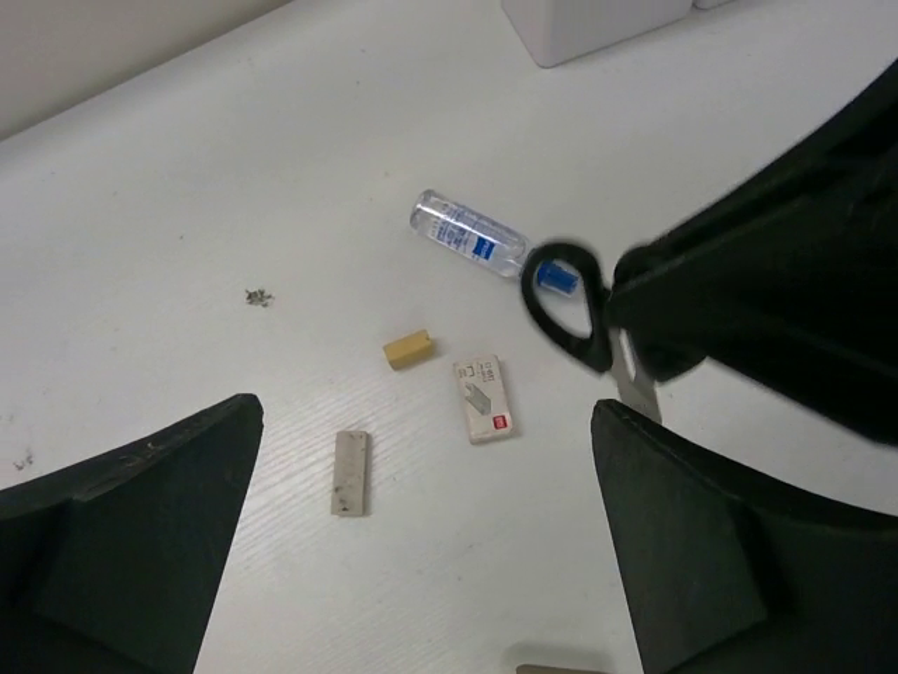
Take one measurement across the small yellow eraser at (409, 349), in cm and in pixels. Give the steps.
Physical span ≈ 3.2 cm
Opposite edges: (387, 359), (431, 341)
Span in pixels = √((431 − 387)² + (359 − 341)²) = 48 px
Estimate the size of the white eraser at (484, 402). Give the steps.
Physical span ≈ 5.6 cm
Opposite edges: (474, 358), (493, 440)
Span in pixels = √((493 − 474)² + (440 − 358)²) = 84 px
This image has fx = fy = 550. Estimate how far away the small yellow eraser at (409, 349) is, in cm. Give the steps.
Depth = focal length × physical span / span in pixels = 550 × 3.2 / 48 = 36.7 cm
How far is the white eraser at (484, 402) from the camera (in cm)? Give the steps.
Depth = focal length × physical span / span in pixels = 550 × 5.6 / 84 = 36.7 cm
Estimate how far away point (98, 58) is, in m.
0.465
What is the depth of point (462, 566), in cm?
34.2
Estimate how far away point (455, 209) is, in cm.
38.9
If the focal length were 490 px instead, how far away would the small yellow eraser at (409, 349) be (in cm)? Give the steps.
Depth = focal length × physical span / span in pixels = 490 × 3.2 / 48 = 32.7 cm
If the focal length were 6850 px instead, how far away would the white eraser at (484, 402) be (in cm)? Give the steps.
Depth = focal length × physical span / span in pixels = 6850 × 5.6 / 84 = 456.7 cm
